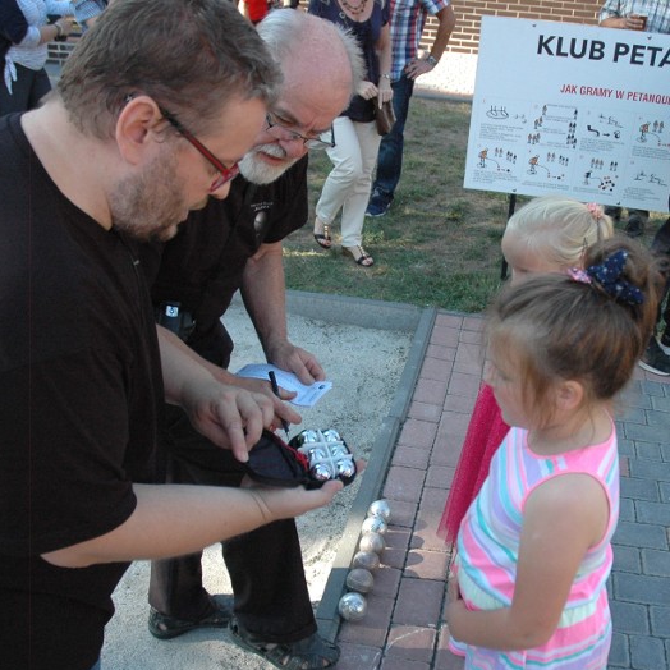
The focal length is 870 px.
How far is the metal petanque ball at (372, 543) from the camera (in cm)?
331.8
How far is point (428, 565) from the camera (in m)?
3.320
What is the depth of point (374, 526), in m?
3.424
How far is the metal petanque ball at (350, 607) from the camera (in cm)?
304.3
